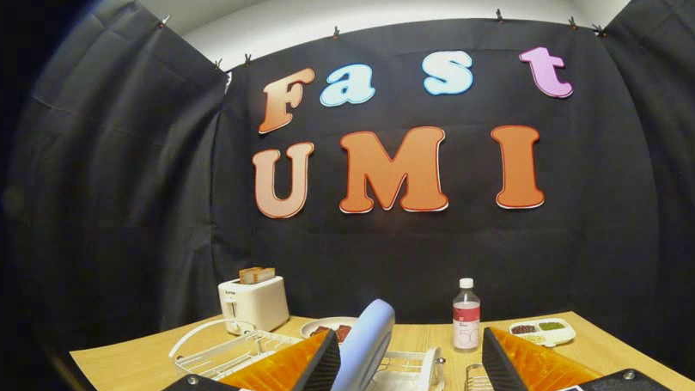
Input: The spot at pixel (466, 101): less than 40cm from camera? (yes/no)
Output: No.
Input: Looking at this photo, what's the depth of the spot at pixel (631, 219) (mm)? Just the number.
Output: 561
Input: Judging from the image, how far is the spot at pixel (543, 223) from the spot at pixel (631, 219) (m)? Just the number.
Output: 0.355
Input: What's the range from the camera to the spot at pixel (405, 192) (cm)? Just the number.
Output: 87.2
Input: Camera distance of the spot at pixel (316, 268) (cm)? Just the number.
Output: 93.1
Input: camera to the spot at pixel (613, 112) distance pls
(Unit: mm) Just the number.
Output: 646
